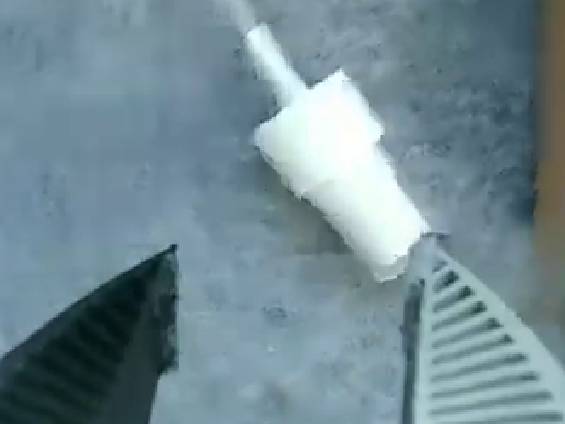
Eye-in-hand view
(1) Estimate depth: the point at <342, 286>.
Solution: About 17.5cm.
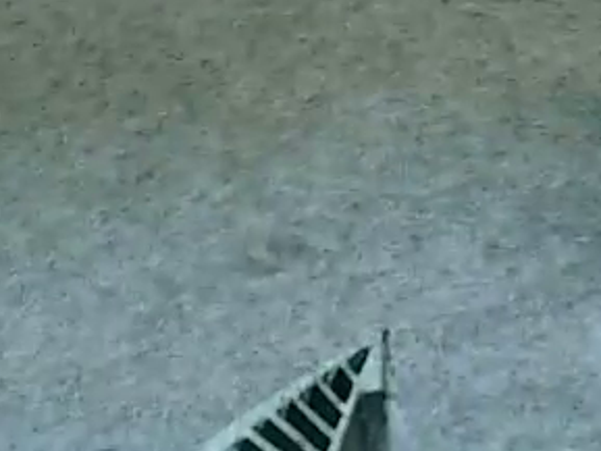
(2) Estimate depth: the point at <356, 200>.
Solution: About 33.1cm.
